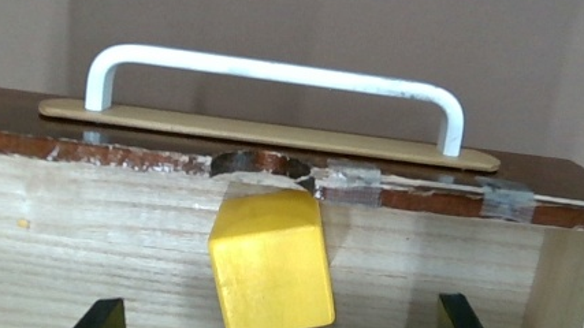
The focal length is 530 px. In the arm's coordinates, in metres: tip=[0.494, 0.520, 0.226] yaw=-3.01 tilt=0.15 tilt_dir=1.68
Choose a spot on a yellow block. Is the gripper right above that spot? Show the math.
Yellow block: at (267, 248)
Spot straight below the gripper: (291, 210)
Gap right in the picture ≈ -0.010 m
Gap up in the picture ≈ -0.013 m
Picture right, in the arm's axes = (cos(yaw), sin(yaw)) = (cos(-3.01), sin(-3.01)) = (-0.991, -0.131)
Picture up, in the arm's axes = (-sin(yaw), cos(yaw)) = (0.131, -0.991)
Move = gap right × picture right + gap up × picture up = -0.010 × (-0.991, -0.131) + (-0.013) × (0.131, -0.991) = (0.008, 0.014) m
Goal = tip + move = (0.494, 0.520) + (0.008, 0.014) = (0.502, 0.534) m
Length of the move = √(0.008² + 0.014²) = 0.016 m
Lined up (within 0.02 m)? 0.016 < 0.02, so yes
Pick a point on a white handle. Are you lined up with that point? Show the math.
White handle: at (142, 55)
Spot straight below the gripper: (291, 210)
Gap right in the picture ≈ -0.062 m
Gap up in the picture ≈ 0.067 m
Picture right, in the arm's axes = (cos(yaw), sin(yaw)) = (cos(-3.01), sin(-3.01)) = (-0.991, -0.131)
Picture up, in the arm's axes = (-sin(yaw), cos(yaw)) = (0.131, -0.991)
Move = gap right × picture right + gap up × picture up = -0.062 × (-0.991, -0.131) + 0.067 × (0.131, -0.991) = (0.070, -0.058) m
Goal = tip + move = (0.494, 0.520) + (0.070, -0.058) = (0.564, 0.462) m
Length of the move = √(0.070² + (-0.058)²) = 0.091 m
Lined up (within 0.02 m)? 0.091 ≥ 0.02, so no
